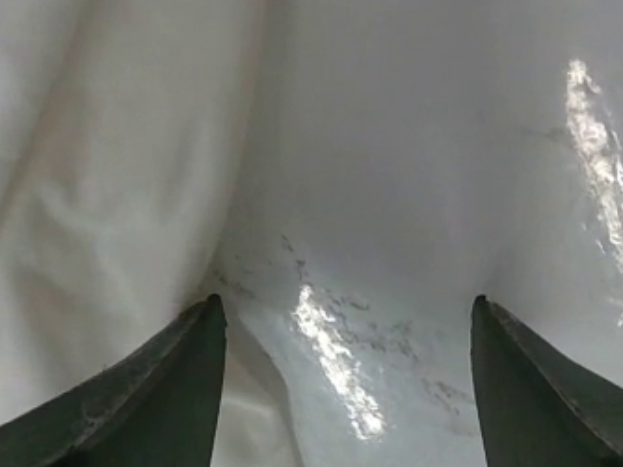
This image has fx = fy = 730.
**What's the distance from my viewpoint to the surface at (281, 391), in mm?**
Around 165 millimetres.

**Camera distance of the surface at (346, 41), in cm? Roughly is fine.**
Somewhere near 13 centimetres.

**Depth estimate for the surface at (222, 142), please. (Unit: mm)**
About 140 millimetres.

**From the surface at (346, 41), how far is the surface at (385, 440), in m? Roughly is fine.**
About 0.09 metres, straight-line.

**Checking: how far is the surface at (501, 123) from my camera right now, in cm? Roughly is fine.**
13 centimetres from the camera.

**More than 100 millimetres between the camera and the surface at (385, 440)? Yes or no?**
yes

